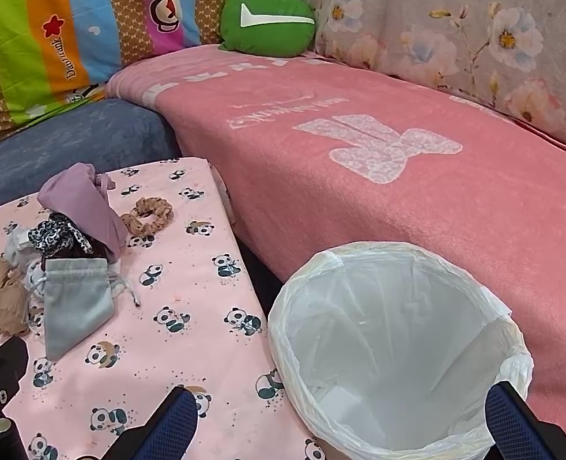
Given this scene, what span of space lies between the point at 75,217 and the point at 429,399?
0.478m

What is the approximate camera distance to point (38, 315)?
1.048 ft

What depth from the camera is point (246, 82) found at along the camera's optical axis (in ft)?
2.747

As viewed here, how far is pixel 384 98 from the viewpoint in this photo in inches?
31.05

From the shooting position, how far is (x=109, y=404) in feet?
0.815

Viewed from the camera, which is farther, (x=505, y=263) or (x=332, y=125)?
(x=332, y=125)

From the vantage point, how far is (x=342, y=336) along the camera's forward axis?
437 mm

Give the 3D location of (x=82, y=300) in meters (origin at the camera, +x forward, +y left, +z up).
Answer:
(0.298, 0.194, -0.056)

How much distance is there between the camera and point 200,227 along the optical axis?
438mm

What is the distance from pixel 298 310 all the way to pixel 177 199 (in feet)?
0.834

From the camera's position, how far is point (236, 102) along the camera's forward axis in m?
0.702

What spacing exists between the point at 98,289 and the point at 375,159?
39.9 centimetres

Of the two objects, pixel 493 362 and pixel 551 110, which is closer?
pixel 493 362

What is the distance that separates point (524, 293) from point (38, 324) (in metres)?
0.524

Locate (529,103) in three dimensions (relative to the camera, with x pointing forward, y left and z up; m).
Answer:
(0.741, -0.620, 0.371)

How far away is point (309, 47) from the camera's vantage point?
1238mm

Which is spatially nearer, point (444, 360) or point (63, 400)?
point (63, 400)
